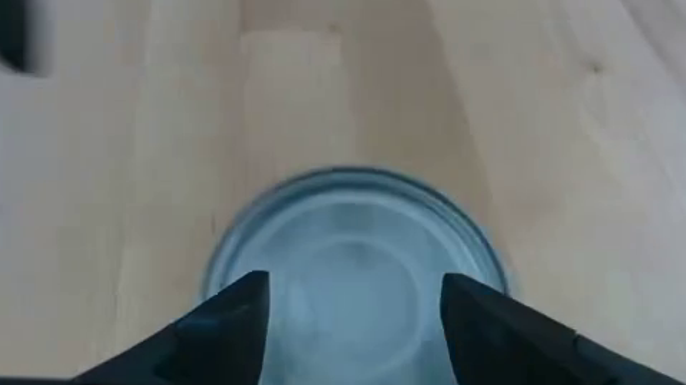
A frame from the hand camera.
Prompt: Taking 7 cm as the threshold, is the point at (5, 255) beyond it from the camera?
Response: yes

Prompt: Straight-line distance, the point at (506, 173) to the point at (504, 42) (centimetres)? Digits only.
Response: 7.1

Prompt: From the camera, how far is the point at (592, 53) (centimetres)? Digits only.
Response: 21.5

Prompt: How distant is the point at (592, 53) from the point at (5, 255) (centimetres)? Digits only.
Response: 25.7

Prompt: Is the point at (504, 42) less than 11 cm out from the lens?
Response: no

